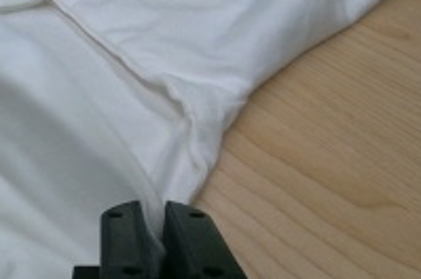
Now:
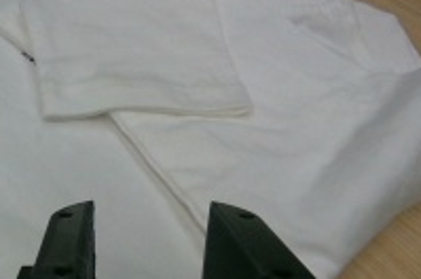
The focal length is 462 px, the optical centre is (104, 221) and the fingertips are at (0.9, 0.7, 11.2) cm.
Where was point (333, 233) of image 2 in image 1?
[244, 56]
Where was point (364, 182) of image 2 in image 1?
[269, 14]
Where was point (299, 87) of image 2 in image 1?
out of view
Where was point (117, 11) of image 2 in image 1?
out of view
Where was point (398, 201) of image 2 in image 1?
[304, 27]
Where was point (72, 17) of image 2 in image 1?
out of view
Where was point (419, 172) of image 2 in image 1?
[322, 0]
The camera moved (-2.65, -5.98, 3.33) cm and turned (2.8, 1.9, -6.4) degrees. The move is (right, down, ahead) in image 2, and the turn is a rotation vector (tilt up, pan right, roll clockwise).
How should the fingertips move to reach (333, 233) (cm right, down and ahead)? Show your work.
In image 1: (244, 56)
Lens distortion: small
Without the rotation = (244, 56) rotated by (-2.8, -1.9, 6.4) degrees = (241, 98)
Disparity in y = 98 - 233 = -135 px
Pixels from centre = 98 - 221 = -123 px
Depth = (focal length * move down - pixels from centre * move ahead) / disparity = (462 * (-5.98) - (-123) * 3.33) / (-135) = (-2762.76 - (-409.59)) / (-135) = -2353.17 / (-135) = 17.4 cm
Right of the camera = (x - centre x) * depth / focal length = (333 - 104) * 17.4 / 462 = 8.6 cm
Down from the camera = (y - centre y) * depth / focal length = (233 - 221) * 17.4 / 462 = 0.5 cm
From the fingertips = (right, down, depth) - fingertips = (8.6, 0.5, 17.4) - (0.9, 0.7, 11.2) = (7.7, -0.2, 6.2) cm
Between the fingers? no
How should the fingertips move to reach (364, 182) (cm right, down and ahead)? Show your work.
In image 1: (269, 14)
Lens distortion: small
Without the rotation = (269, 14) rotated by (-2.8, -1.9, 6.4) degrees = (269, 61)
Disparity in y = 61 - 182 = -121 px
Pixels from centre = 61 - 221 = -160 px
Depth = (focal length * move down - pixels from centre * move ahead) / disparity = (462 * (-5.98) - (-160) * 3.33) / (-121) = (-2762.76 - (-532.8)) / (-121) = -2229.96 / (-121) = 18.4 cm
Right of the camera = (x - centre x) * depth / focal length = (364 - 104) * 18.4 / 462 = 10.4 cm
Down from the camera = (y - centre y) * depth / focal length = (182 - 221) * 18.4 / 462 = -1.6 cm
From the fingertips = (right, down, depth) - fingertips = (10.4, -1.6, 18.4) - (0.9, 0.7, 11.2) = (9.5, -2.3, 7.2) cm
Between the fingers? no
